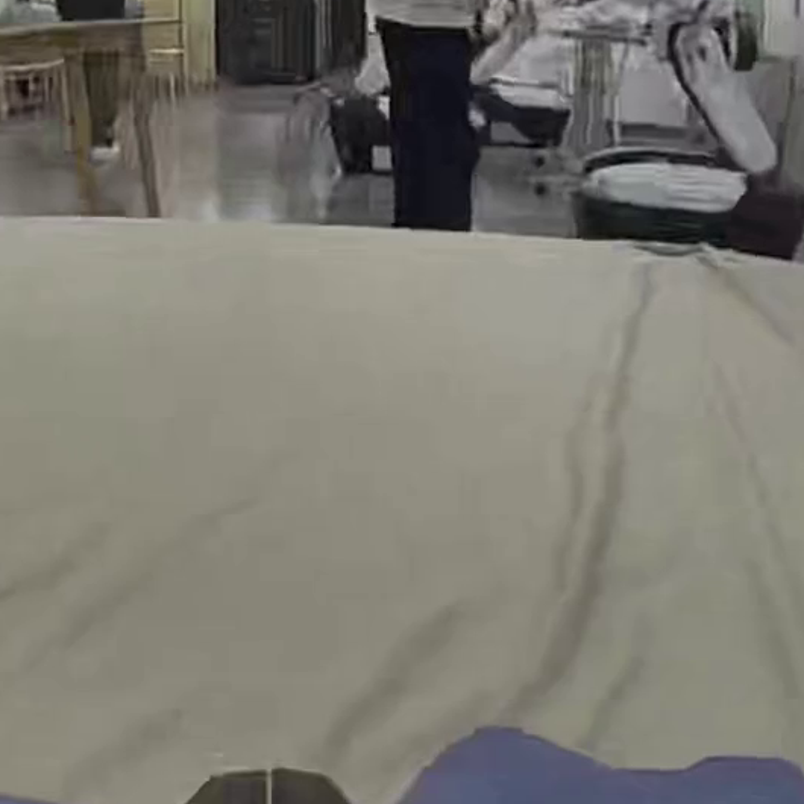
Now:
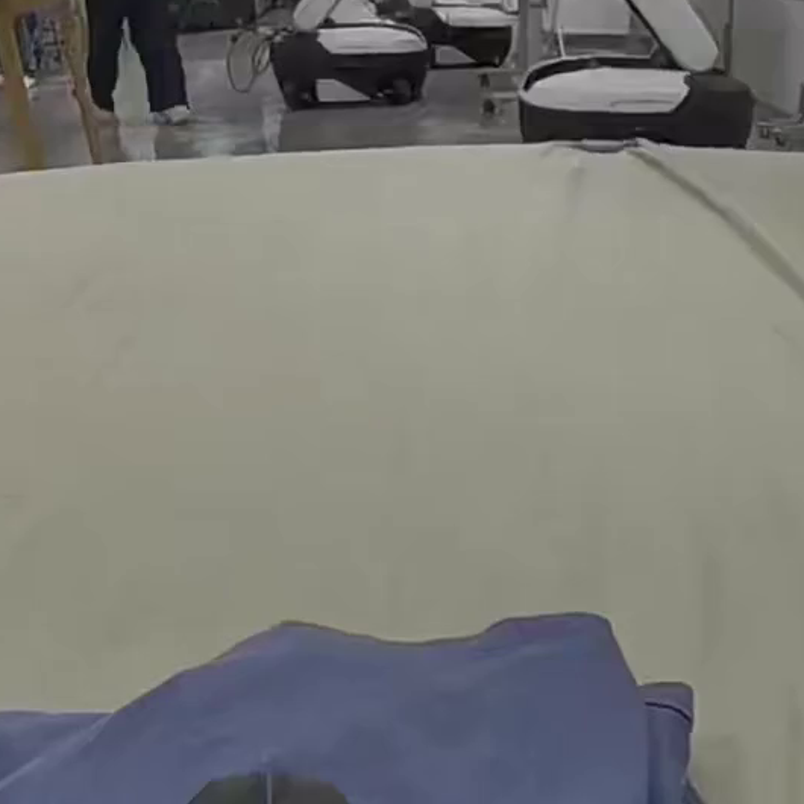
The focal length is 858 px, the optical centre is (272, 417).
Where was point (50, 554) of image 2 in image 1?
[114, 641]
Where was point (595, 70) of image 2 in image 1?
[653, 164]
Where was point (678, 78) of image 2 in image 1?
[736, 178]
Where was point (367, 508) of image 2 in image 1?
[442, 625]
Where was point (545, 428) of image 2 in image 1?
[619, 553]
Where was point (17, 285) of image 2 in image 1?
[79, 339]
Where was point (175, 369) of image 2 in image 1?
[243, 451]
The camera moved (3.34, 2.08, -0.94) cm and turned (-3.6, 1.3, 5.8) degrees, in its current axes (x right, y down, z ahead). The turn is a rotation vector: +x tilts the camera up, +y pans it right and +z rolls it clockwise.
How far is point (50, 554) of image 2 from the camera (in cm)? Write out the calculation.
Match in image 1: (114, 641)
Lens distortion: small
With the camera's turn undone = (114, 641) rotated by (3.6, -1.3, -5.8) degrees = (117, 601)
Disparity in x = 117 − 50 = 67 px
Pixels from centre = 117 − 272 = -155 px
Depth = (focal length × move right − pixels from centre × move ahead) / disparity = (858 × 3.34 − (-155) × (-0.94)) / 67 = (2865.72 − 145.7) / 67 = 2720.02 / 67 = 40.6 cm
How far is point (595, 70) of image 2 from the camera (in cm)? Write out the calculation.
Match in image 1: (653, 164)
Lens distortion: too large to triangulate
Depth by eye ≈ 230.7 cm
